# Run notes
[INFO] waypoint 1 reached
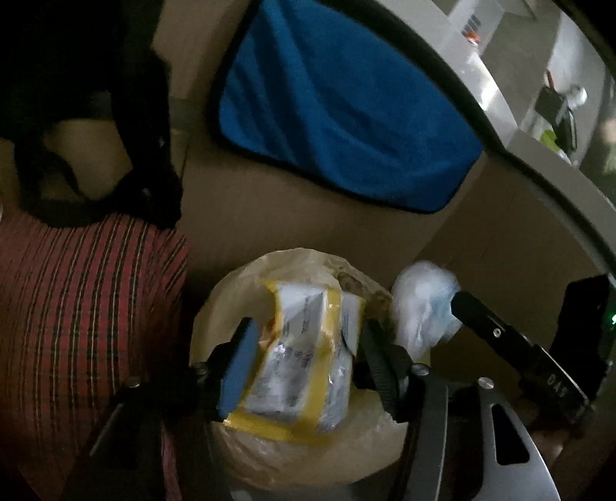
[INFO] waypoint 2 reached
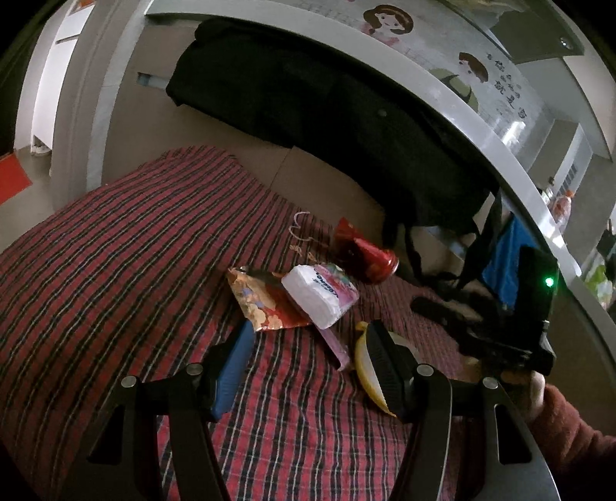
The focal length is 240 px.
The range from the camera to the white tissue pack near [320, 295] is 18.6 cm.
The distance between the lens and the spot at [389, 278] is 40.6 cm.
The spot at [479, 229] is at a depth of 39.5 cm.
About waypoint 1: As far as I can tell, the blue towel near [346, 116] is 19.7 cm from the camera.
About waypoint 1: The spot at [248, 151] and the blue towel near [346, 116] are 10.0 cm apart.
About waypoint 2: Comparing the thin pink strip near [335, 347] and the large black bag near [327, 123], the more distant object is the large black bag.
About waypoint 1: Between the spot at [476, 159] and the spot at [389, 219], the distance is 18.4 cm.
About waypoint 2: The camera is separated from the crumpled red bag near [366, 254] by 31.0 cm.
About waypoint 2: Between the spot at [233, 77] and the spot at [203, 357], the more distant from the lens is the spot at [233, 77].
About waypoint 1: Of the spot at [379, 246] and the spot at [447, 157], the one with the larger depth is the spot at [379, 246].
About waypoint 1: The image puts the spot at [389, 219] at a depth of 33.4 cm.
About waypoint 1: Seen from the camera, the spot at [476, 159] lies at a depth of 28.1 cm.
